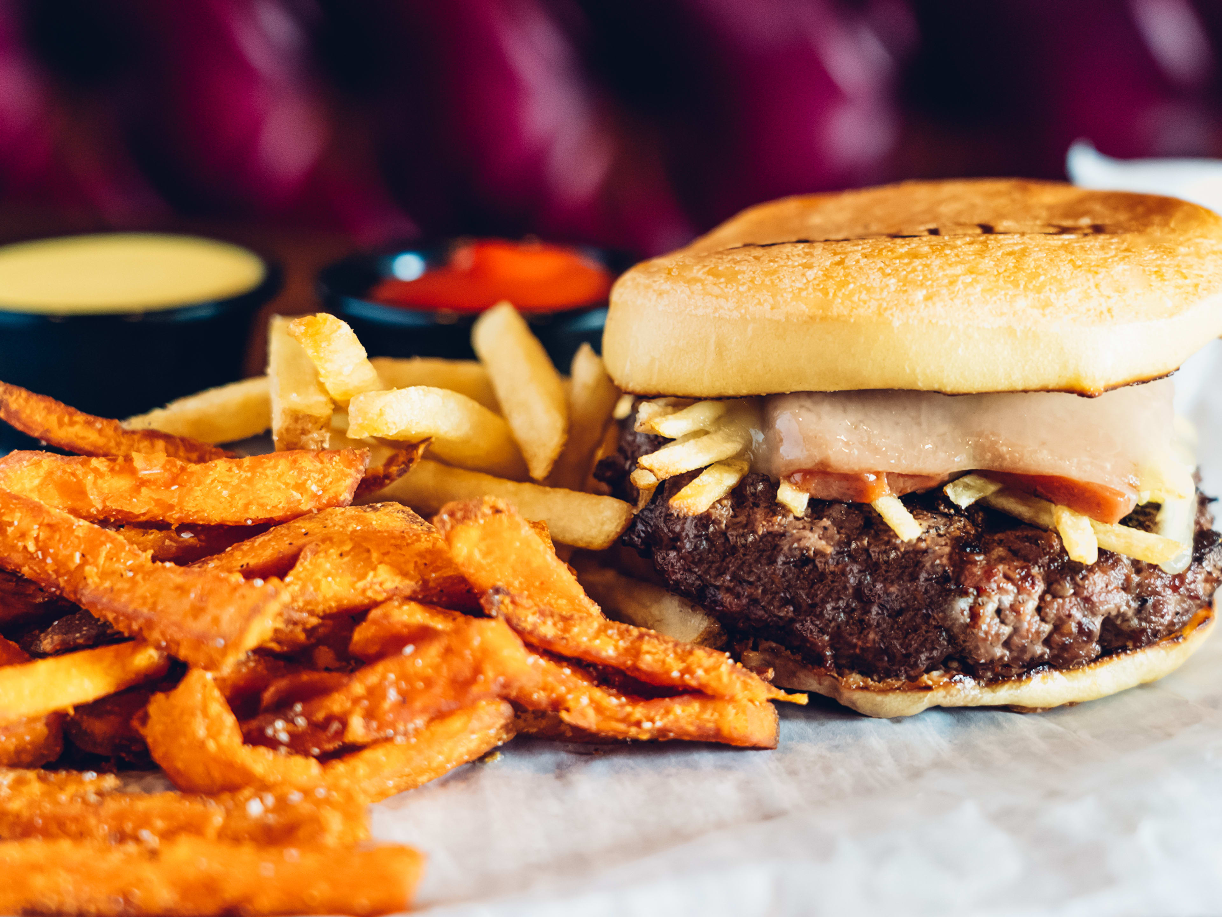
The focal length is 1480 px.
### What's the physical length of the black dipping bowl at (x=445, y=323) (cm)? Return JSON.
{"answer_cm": 6.6}

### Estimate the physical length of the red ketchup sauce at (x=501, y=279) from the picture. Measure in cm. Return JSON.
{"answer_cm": 6.1}

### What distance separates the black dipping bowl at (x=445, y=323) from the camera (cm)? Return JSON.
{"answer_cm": 33.4}

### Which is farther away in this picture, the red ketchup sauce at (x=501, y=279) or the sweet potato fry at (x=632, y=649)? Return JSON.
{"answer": "red ketchup sauce"}

